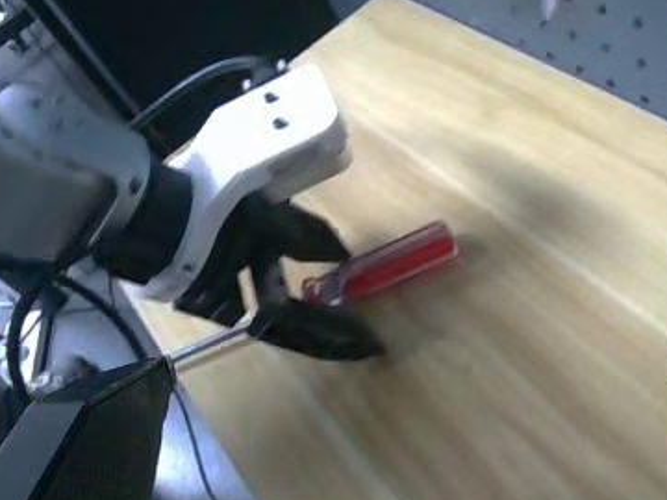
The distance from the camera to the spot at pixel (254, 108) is 12.3 inches.
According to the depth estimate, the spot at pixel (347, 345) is 13.4 inches from the camera.
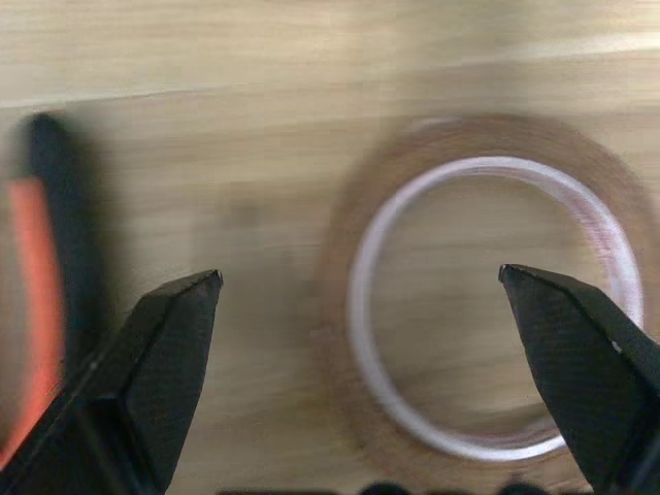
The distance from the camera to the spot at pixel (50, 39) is 4.8 inches.
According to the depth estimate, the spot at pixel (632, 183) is 5.0 inches from the camera.
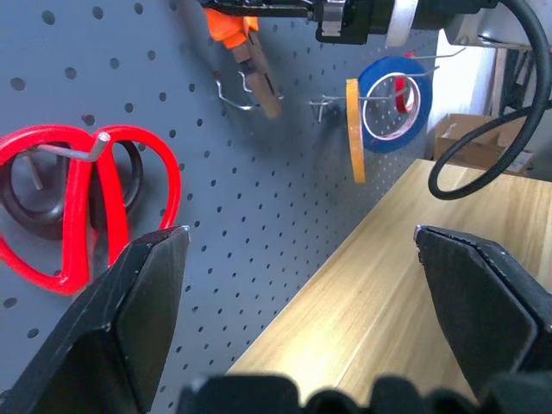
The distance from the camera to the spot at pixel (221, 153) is 10.3 inches.
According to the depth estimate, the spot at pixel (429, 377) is 12.5 inches from the camera.
